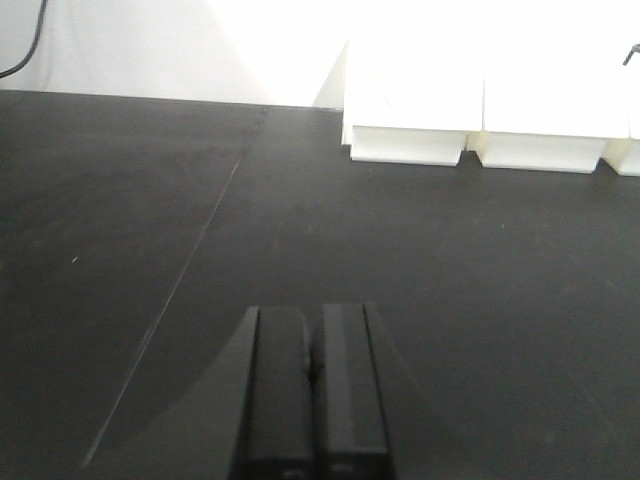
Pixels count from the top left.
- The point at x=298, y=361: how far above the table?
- It's 16.9 cm up.
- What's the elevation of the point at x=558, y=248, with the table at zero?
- It's 0.0 cm up.
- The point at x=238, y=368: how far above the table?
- Its height is 17.3 cm.
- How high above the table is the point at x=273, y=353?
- It's 16.9 cm up.
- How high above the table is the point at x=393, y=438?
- Its height is 17.9 cm.
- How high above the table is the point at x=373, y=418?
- It's 17.4 cm up.
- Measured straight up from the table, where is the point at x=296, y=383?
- Its height is 17.1 cm.
